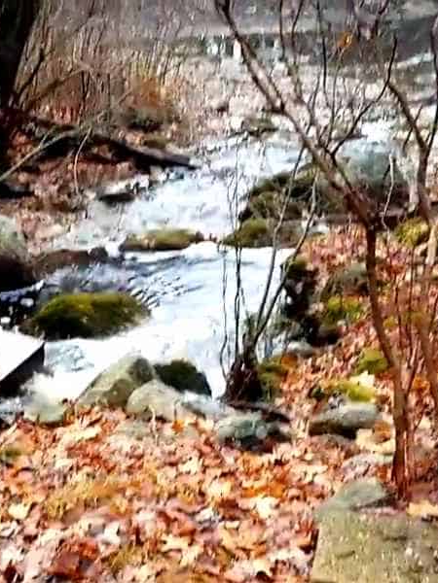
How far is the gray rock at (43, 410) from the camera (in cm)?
740.6
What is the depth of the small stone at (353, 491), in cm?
483.2
